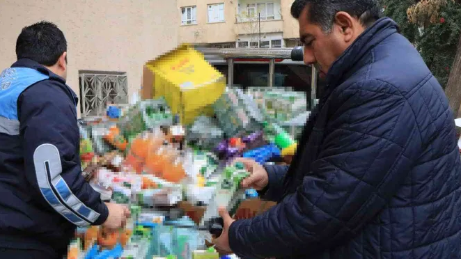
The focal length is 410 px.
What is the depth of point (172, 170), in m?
2.115
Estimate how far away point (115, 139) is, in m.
2.498
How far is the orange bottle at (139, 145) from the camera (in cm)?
228.1
